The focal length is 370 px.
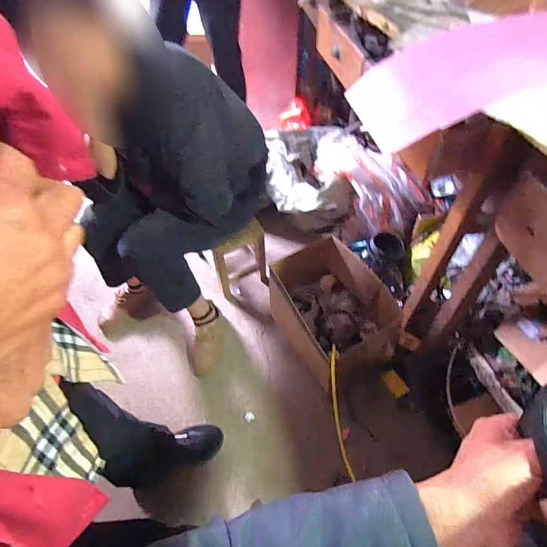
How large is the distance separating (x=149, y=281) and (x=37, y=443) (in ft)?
2.479

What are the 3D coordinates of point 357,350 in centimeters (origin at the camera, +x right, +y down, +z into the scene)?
(24.5, 22.5, 108.8)

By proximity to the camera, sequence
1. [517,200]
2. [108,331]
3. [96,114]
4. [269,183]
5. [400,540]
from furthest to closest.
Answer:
[269,183]
[108,331]
[96,114]
[517,200]
[400,540]

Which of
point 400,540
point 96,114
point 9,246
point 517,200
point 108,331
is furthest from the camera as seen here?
point 108,331

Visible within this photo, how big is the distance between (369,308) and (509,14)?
0.753m

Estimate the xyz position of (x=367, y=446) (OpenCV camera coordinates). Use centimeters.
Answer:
(25.1, 46.1, 99.7)

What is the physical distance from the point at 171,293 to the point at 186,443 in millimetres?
411

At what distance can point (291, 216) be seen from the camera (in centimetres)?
144.2

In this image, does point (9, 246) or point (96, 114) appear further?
point (96, 114)

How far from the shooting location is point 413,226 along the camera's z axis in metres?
1.270

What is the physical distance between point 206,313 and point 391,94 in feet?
2.608

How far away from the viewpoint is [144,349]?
1234mm

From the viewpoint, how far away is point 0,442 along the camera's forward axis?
10.94 inches

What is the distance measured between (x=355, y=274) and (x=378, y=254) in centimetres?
15.2

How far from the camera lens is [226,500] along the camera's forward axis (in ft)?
3.167

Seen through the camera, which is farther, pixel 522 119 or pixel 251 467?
pixel 251 467

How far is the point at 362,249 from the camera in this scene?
134.1 cm

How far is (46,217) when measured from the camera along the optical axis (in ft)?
0.625

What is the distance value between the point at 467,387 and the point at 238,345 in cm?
65.5

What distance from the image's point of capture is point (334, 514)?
31.4 cm

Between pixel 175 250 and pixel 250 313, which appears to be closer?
pixel 175 250

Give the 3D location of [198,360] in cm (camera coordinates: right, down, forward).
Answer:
(-23.1, 26.8, 115.6)

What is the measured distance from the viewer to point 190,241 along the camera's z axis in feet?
3.419
